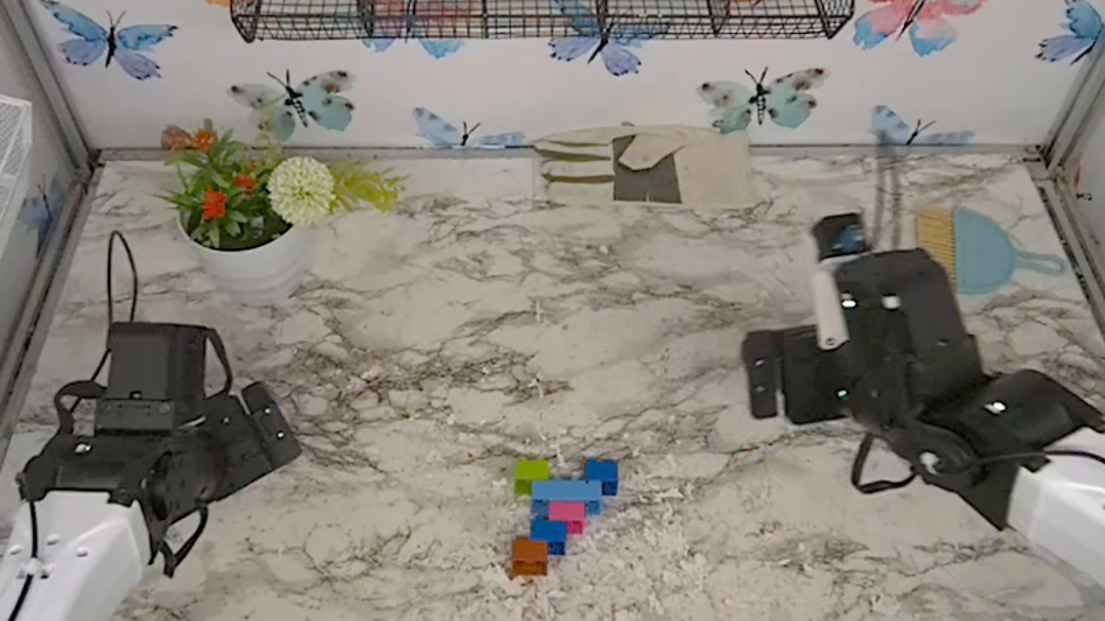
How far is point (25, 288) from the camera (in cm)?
116.9
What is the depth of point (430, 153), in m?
1.271
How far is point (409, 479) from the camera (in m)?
0.969
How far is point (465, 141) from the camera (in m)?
1.269
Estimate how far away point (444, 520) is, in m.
0.941
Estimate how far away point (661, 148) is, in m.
1.236
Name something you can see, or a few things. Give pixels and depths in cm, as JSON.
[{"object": "potted flower plant", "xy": [245, 213], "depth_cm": 97.9}, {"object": "folded beige cloth", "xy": [665, 165], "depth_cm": 122.2}]
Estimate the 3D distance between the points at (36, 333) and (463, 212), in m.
0.490
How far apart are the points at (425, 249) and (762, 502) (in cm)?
45.0
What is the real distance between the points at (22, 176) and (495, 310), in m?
0.484
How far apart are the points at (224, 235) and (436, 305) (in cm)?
23.9
